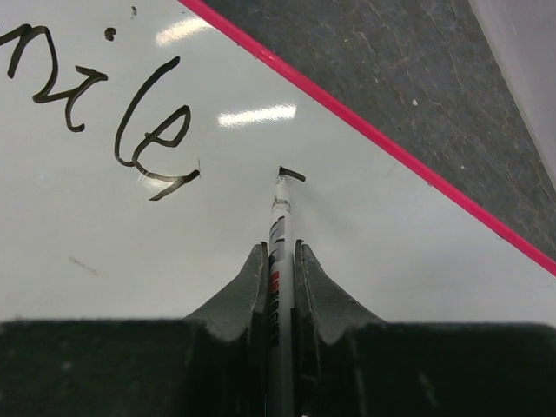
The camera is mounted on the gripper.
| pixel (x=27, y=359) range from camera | 0.032 metres |
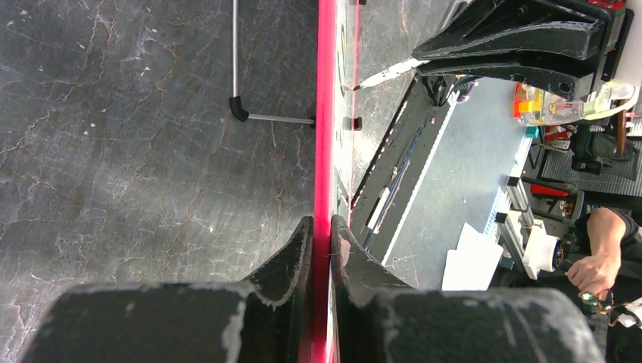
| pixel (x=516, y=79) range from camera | 0.249 metres |
